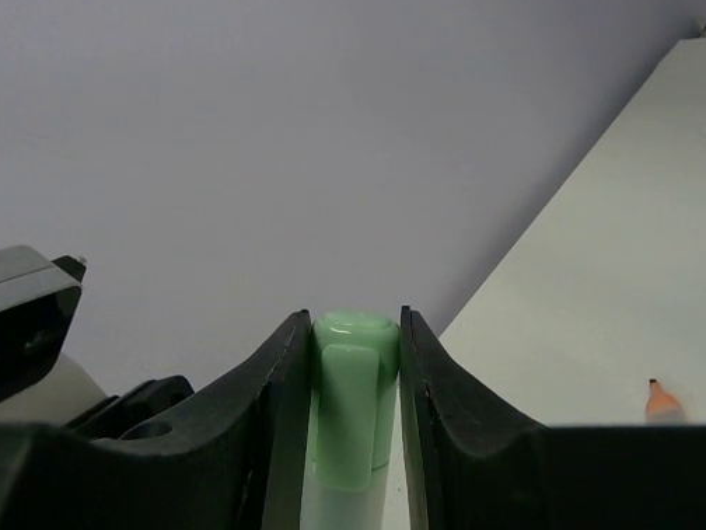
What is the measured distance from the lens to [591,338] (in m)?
0.448

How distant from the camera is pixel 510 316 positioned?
1.753ft

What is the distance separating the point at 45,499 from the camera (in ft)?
0.118

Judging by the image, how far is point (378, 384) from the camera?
0.457ft

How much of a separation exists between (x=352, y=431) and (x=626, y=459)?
0.381 ft

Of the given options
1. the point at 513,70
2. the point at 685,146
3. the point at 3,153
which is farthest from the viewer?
the point at 513,70

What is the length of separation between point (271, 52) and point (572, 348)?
14.54 inches

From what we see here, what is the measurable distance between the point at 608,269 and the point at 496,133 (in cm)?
19.3

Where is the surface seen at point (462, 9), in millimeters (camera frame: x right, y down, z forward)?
(108, -252, 534)

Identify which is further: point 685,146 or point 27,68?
point 685,146

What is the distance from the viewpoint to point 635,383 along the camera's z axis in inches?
15.62

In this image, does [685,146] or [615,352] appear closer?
[615,352]

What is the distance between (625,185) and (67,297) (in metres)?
0.502

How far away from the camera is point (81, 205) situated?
492 mm

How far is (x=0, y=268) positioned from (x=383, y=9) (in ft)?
1.458

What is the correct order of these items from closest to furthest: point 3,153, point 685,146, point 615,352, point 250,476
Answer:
point 250,476 < point 615,352 < point 3,153 < point 685,146

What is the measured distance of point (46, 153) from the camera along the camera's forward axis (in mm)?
472

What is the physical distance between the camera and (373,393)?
5.46 inches

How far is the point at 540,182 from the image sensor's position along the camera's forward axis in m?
0.616

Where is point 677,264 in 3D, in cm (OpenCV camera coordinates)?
(26.0, 0.0, 42.9)

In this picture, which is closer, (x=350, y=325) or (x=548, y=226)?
(x=350, y=325)

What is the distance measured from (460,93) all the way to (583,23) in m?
0.160

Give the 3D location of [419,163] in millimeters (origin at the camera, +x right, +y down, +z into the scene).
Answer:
(69, -105, 570)
